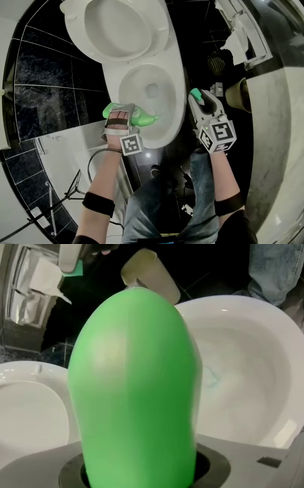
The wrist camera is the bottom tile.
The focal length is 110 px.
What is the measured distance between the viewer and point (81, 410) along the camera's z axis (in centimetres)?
5.1

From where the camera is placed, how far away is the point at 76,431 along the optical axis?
210 millimetres

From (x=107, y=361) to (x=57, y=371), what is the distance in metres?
0.327

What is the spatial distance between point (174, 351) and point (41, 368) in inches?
14.35

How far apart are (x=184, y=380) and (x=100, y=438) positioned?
5.1cm

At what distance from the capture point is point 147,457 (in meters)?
0.044

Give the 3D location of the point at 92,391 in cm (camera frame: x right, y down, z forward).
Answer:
(-2.8, 1.2, 4.9)

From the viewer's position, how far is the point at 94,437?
47mm

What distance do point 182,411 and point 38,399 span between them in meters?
0.366

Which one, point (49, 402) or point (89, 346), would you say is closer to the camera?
point (89, 346)

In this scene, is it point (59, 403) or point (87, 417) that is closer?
point (87, 417)

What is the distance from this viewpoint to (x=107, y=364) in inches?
1.95

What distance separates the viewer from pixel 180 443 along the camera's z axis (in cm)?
5.1

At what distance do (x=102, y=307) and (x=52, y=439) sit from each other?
35.9 centimetres

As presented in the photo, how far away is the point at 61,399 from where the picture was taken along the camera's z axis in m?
0.218

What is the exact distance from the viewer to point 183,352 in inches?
2.27

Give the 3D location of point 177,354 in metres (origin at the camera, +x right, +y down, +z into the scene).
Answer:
(0.013, -0.005, 0.056)

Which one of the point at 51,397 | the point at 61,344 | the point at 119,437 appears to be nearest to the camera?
the point at 119,437

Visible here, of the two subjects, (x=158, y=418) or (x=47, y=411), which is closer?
(x=158, y=418)

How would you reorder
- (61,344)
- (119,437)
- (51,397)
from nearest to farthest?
(119,437) → (51,397) → (61,344)

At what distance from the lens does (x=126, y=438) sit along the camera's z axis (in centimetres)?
4.5

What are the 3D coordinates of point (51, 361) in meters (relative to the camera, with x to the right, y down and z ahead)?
(-0.542, -0.031, 0.485)
